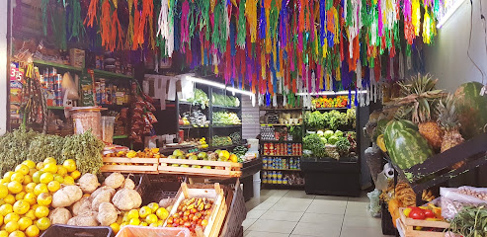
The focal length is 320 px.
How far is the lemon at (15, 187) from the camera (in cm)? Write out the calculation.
Edges: (7, 187), (22, 187)
Physical size ≈ 11.1 cm
Apparent size = 22 - 7 = 15 px
Distance = focal length · physical size / apparent size = 320 · 11.1 / 15 = 236.8 cm
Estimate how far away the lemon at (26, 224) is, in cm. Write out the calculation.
Edges: (18, 229), (31, 219)
Physical size ≈ 10.5 cm
Apparent size = √((31 - 18)² + (229 - 219)²) = 16 px
Distance = focal length · physical size / apparent size = 320 · 10.5 / 16 = 210.0 cm
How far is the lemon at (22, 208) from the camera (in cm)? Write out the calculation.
Edges: (12, 207), (30, 207)
Physical size ≈ 12.1 cm
Apparent size = 30 - 12 = 18 px
Distance = focal length · physical size / apparent size = 320 · 12.1 / 18 = 215.1 cm
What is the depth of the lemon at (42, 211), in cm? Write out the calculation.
Edges: (34, 212), (49, 212)
Physical size ≈ 10.6 cm
Apparent size = 49 - 34 = 15 px
Distance = focal length · physical size / apparent size = 320 · 10.6 / 15 = 226.1 cm
